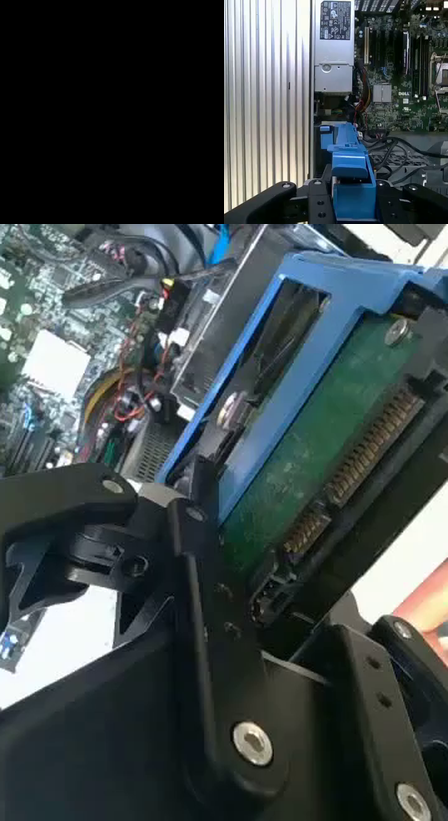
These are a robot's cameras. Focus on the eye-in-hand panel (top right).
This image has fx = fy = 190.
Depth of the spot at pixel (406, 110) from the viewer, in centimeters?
45.7 cm

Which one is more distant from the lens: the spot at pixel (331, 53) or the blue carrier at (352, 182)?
the spot at pixel (331, 53)

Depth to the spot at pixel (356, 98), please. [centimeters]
42.6 cm

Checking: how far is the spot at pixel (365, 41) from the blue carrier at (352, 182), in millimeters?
398 mm

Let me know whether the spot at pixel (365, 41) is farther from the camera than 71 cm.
no

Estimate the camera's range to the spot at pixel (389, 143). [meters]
0.464 m

